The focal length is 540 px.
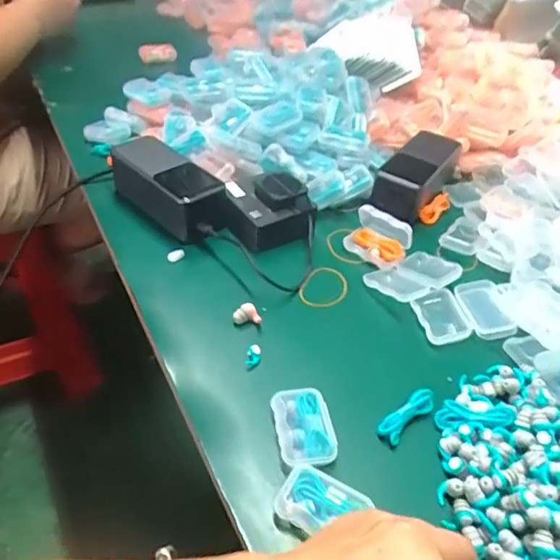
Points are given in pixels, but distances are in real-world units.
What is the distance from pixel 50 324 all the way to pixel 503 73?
1062 millimetres

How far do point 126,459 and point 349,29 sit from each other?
0.843m

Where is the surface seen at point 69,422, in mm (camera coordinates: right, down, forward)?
(-422, 286, 1078)

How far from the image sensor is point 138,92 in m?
0.628

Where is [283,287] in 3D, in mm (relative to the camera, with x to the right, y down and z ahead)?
(3, 7, 470)

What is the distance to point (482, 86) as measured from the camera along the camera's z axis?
0.697 metres

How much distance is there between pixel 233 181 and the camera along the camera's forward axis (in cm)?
53.2

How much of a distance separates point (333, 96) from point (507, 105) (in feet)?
0.716

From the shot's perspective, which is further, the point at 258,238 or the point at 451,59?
the point at 451,59

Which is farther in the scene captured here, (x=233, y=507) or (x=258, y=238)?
(x=258, y=238)

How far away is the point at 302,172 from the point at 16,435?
0.944m

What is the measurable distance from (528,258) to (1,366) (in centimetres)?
97.9

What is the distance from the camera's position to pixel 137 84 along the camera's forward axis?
63.2 cm

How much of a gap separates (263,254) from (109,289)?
806 mm

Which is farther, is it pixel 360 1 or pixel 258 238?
pixel 360 1

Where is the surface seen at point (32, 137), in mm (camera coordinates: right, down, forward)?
(-434, -250, 945)

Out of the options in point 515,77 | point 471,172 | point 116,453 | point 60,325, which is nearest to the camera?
point 471,172

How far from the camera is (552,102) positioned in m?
0.672

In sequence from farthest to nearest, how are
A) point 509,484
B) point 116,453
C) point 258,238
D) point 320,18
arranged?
point 116,453 → point 320,18 → point 258,238 → point 509,484

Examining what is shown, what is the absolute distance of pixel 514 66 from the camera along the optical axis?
70.6 cm

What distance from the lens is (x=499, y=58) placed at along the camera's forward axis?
0.718 metres

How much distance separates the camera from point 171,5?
2.957 ft

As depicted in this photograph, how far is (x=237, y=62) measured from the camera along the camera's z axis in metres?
0.659
